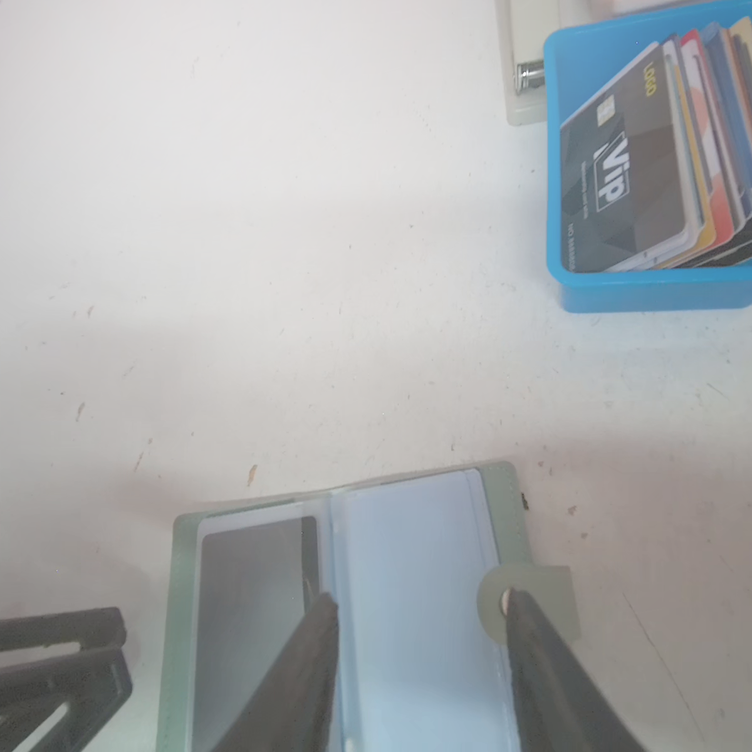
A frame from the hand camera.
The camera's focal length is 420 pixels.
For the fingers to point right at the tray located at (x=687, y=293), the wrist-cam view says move up.
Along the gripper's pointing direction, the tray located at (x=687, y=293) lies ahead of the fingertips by 3.7 in.
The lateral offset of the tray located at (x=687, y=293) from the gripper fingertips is 4.1 in right.
